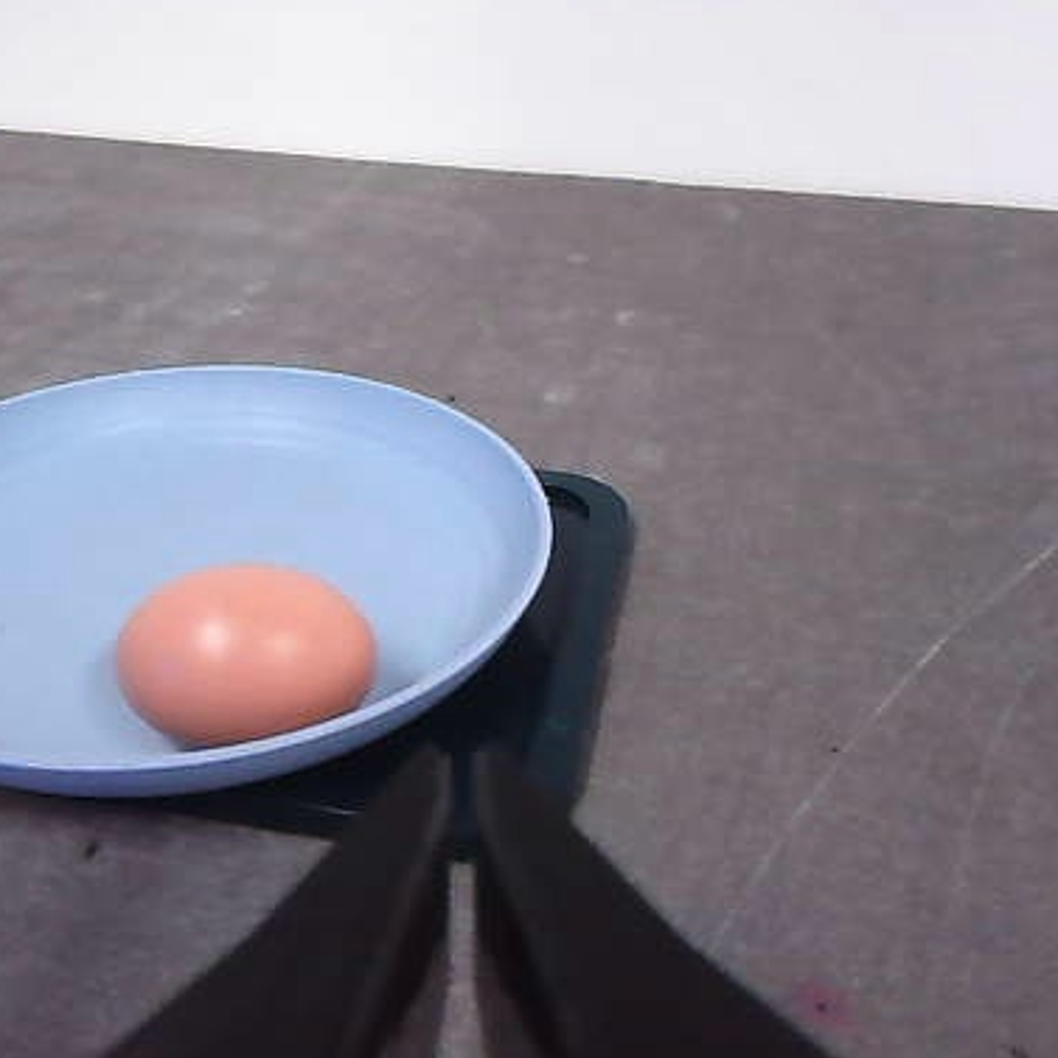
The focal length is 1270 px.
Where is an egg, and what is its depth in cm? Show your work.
Position in the image: (237, 652)
Endpoints: (122, 678), (365, 622)
Apparent span = sqrt((365 - 122)**2 + (678 - 622)**2) = 249 px
True span ~ 5.7 cm
Distance = focal length * true span / apparent span = 1270 * 5.7 / 249 = 29.1 cm
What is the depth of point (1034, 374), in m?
0.51
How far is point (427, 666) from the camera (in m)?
0.32
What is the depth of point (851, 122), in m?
0.69
